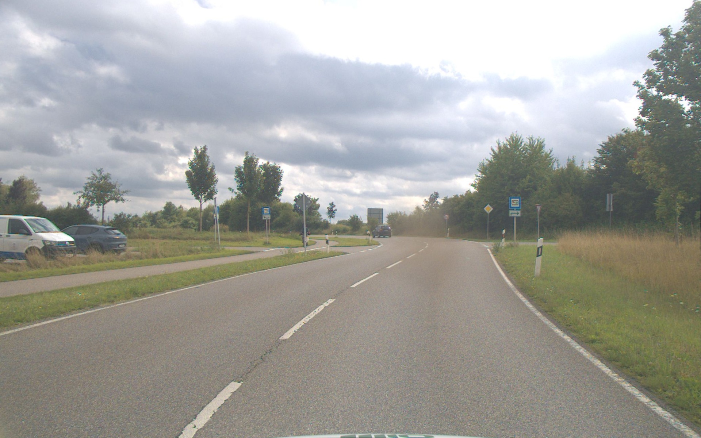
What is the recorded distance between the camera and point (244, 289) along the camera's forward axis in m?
12.9

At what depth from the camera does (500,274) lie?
1653 cm

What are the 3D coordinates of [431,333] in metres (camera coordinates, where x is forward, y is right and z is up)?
(8.04, 1.03, -1.53)

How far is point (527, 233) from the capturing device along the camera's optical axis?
5185 centimetres

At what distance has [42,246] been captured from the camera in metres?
23.2

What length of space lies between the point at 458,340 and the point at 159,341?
12.3ft

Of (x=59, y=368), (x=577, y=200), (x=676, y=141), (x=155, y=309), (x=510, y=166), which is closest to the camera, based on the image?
(x=59, y=368)

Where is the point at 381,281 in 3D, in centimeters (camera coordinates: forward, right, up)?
(1451, 62, -156)

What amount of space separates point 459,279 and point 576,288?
2.84 metres

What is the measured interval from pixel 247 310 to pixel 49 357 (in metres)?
3.84

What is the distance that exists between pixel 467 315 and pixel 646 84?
35.8ft

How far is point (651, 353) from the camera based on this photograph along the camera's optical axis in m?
6.52

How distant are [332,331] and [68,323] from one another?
3.81 meters

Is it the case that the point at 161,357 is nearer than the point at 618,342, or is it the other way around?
the point at 161,357

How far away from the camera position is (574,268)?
1889 cm

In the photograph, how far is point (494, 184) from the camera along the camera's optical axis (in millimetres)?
55989

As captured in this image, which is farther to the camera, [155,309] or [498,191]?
[498,191]

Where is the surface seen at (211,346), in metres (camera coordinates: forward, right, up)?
(6.99, -1.72, -1.48)

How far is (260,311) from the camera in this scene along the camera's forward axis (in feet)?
31.6

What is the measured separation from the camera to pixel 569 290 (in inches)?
510

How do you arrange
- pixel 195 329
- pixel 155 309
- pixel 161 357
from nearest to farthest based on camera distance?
1. pixel 161 357
2. pixel 195 329
3. pixel 155 309

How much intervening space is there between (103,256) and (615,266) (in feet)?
68.2

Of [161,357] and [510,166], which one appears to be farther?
[510,166]
